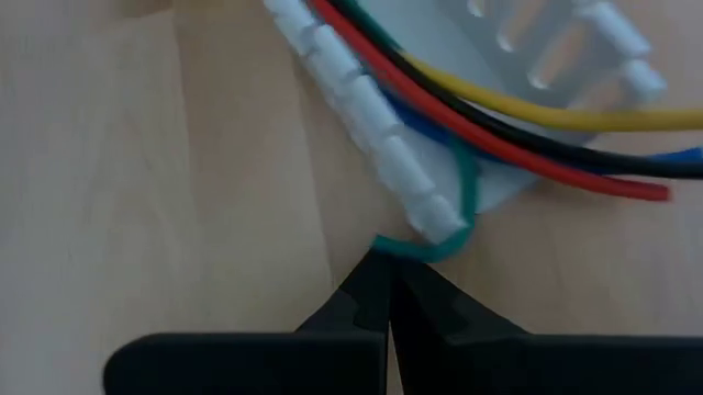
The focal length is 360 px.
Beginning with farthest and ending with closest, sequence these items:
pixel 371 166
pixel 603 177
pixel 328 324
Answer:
pixel 371 166 → pixel 603 177 → pixel 328 324

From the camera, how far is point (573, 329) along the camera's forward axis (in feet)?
0.327

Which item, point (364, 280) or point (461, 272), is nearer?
point (364, 280)

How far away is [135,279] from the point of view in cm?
12.6

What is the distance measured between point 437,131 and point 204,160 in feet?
0.274

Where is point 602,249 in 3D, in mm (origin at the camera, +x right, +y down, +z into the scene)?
(72, 15, 103)

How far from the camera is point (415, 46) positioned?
124mm

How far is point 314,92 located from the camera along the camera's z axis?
5.10 inches

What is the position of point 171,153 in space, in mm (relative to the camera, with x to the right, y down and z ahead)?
(-69, -17, 133)

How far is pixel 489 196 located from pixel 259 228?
0.249ft

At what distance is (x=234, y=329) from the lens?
116 mm

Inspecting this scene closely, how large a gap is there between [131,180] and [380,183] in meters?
0.095

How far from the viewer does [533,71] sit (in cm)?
11.1

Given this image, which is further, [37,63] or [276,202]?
[37,63]

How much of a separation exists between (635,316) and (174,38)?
0.186m

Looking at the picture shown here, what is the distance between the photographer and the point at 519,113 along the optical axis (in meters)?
0.098

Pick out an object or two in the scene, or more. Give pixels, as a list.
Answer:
- cables (513, 133)

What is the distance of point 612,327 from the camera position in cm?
9.8
